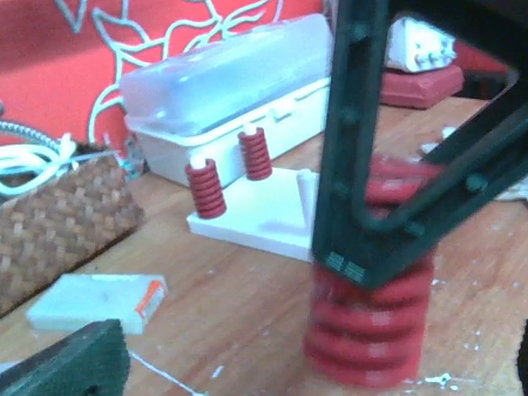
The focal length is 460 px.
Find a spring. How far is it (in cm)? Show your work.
Pixel: (202, 175)
Opposite edges: (198, 161), (214, 218)
Size in the image = √((214 − 198)² + (218 − 161)²) = 59 px
Real size ≈ 5.7 cm
Distance from the camera = focal length × real size ÷ size in the image = 460 × 5.7 ÷ 59 = 44.4 cm
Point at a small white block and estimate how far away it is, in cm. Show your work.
Pixel: (78, 301)
Opposite edges: (37, 302), (159, 305)
Size in the image = √((159 − 37)² + (305 − 302)²) = 122 px
Real size ≈ 10.0 cm
Distance from the camera = focal length × real size ÷ size in the image = 460 × 10.0 ÷ 122 = 37.7 cm
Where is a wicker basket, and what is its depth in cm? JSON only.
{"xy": [1, 257], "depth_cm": 36.2}
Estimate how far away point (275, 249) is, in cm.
40.1
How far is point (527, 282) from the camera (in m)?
0.33
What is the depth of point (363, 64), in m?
0.08
